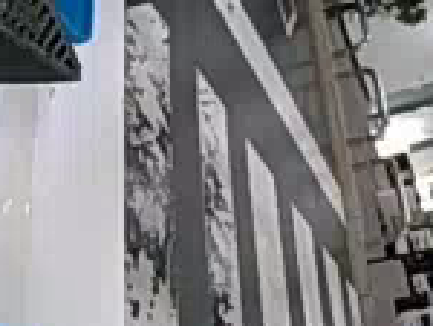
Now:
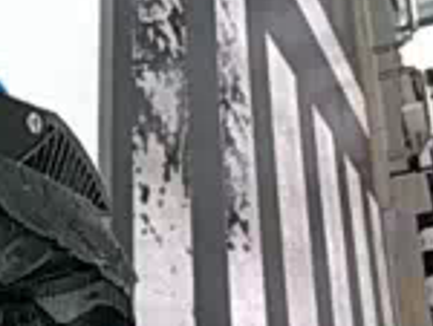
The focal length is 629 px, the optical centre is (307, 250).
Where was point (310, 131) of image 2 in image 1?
[289, 227]
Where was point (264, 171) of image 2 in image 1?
[246, 274]
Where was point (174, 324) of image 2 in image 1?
out of view
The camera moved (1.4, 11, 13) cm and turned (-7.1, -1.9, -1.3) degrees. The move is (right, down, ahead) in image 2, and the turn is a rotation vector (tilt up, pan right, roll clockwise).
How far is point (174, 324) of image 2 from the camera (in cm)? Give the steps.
In image 1: out of view, so can't triangulate
Depth by eye ≈ 218.0 cm
